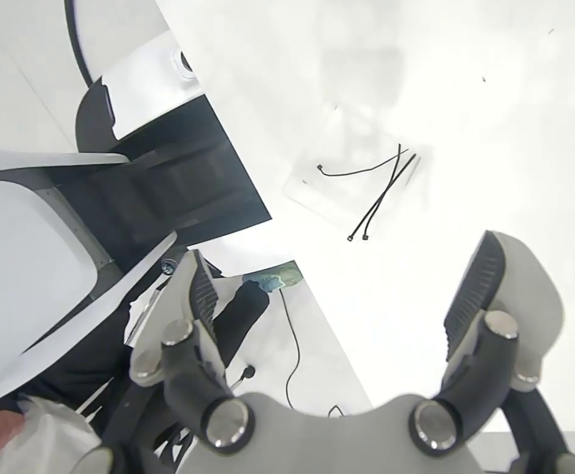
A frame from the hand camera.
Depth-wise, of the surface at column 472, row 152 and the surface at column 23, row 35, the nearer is the surface at column 472, row 152.
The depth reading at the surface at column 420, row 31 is 7.4 inches.
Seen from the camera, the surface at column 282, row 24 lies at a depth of 8.9 inches.
